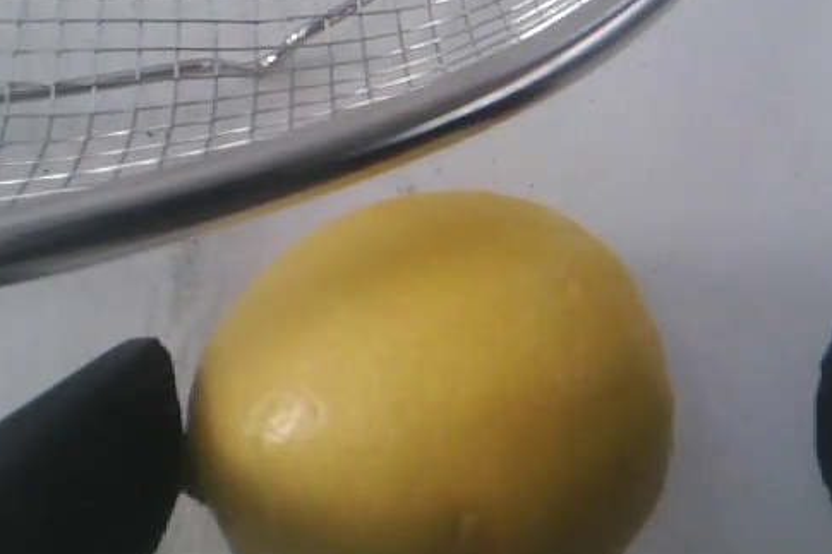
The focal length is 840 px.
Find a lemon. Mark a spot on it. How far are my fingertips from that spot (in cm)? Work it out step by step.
Where the fingertips would meet: pixel (501, 396), depth ≈ 12.0 cm
Lemon: pixel (429, 427), depth ≈ 9.3 cm
Ahead = object depth − fingertip depth = 9.3 − 12.0 = -2.7 cm
Right of the fingertips ≈ -0.8 cm
Down from the fingertips ≈ -0.4 cm
Total distance = √(ahead² + right² + down²) = √((-2.7)² + (-0.8)² + (-0.4)²) = 2.8 cm
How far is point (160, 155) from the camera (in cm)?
15.1
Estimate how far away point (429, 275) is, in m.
0.101
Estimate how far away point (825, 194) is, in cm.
18.0
